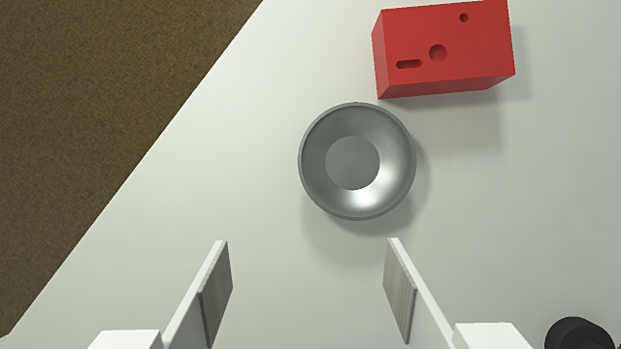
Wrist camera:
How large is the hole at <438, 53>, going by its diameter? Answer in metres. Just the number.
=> 0.025
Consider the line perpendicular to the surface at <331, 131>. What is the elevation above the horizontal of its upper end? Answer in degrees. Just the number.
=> 54
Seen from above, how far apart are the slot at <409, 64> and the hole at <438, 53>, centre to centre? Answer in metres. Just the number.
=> 0.042
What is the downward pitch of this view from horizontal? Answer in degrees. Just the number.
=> 88
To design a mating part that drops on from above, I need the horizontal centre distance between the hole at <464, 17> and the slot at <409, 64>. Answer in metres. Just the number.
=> 0.098
